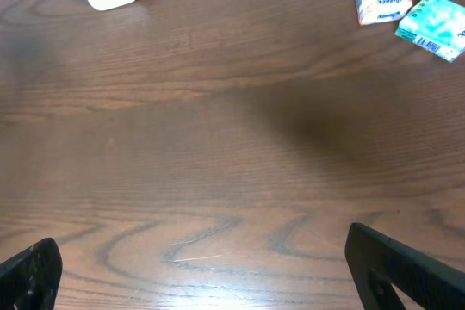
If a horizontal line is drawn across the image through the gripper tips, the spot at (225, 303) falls below it.
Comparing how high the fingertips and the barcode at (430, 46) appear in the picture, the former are lower.
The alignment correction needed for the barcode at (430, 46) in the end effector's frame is 28.4 cm right and 5.1 cm up.
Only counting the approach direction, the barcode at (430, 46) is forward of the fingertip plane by 29.1 cm.
